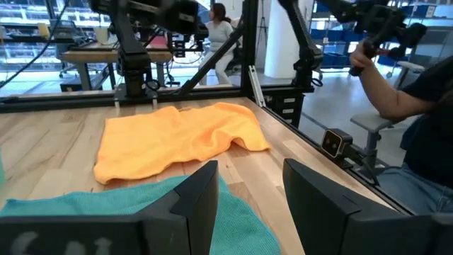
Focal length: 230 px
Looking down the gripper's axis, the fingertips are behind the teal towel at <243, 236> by 4.4 in.
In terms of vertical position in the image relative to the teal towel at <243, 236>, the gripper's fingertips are further up.
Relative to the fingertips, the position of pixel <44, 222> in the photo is lower.
